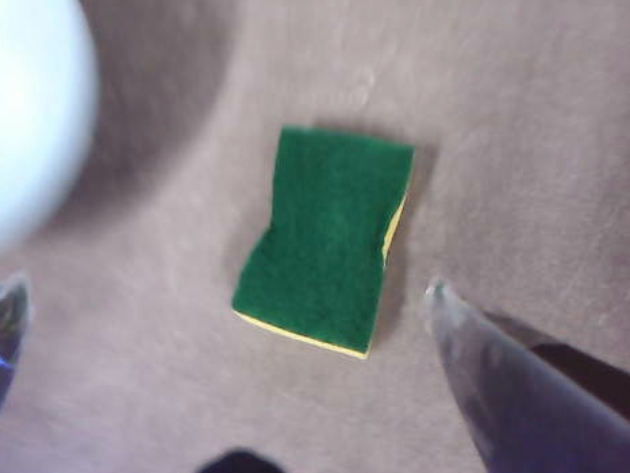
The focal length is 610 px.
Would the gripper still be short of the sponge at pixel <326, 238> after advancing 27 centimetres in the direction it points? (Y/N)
N
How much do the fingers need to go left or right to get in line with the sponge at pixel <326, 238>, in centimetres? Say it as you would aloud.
right by five centimetres
